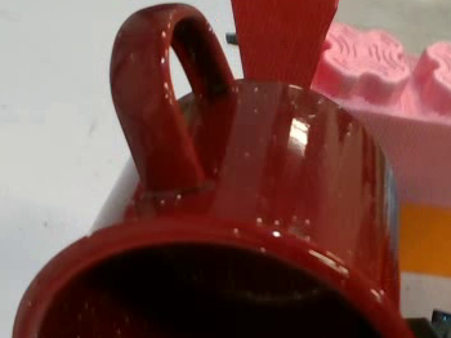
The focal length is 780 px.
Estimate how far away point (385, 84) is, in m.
1.014
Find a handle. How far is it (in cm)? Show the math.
Location: (148, 112)
Opposite edges: (143, 9), (204, 177)
Size in pixels = sqrt((204 - 143)^2 + (177 - 9)^2) = 179 px
Physical size: about 3.5 cm
Distance = focal length * physical size / size in pixels = 780 * 3.5 / 179 = 15.3 cm
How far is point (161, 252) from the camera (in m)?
0.227
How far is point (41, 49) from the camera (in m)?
0.550
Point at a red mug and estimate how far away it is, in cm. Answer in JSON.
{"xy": [232, 276], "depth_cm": 23.2}
